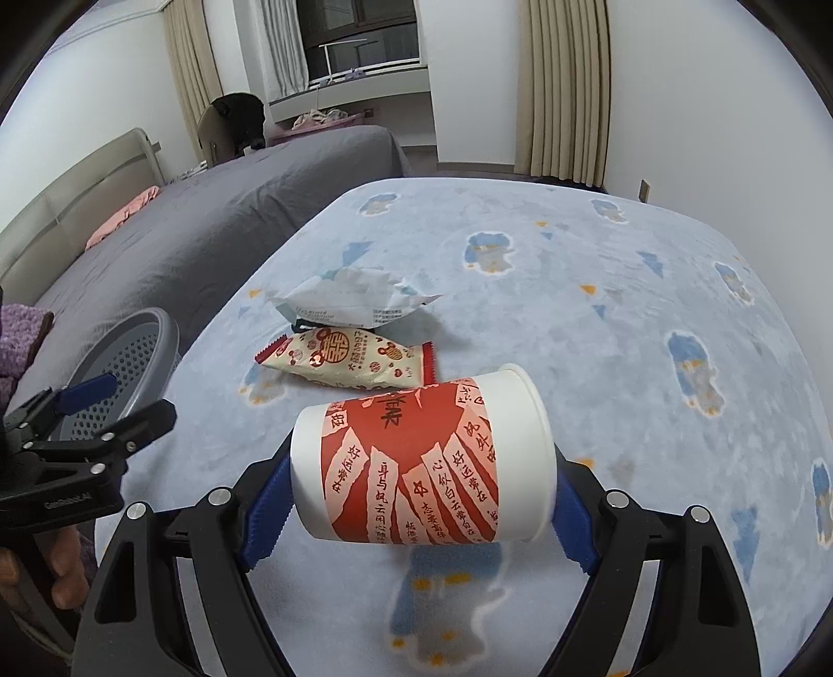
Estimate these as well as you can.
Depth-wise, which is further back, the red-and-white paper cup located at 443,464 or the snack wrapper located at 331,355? snack wrapper
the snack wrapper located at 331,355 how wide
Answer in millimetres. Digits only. 39
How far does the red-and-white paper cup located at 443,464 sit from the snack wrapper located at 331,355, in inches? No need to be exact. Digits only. 5
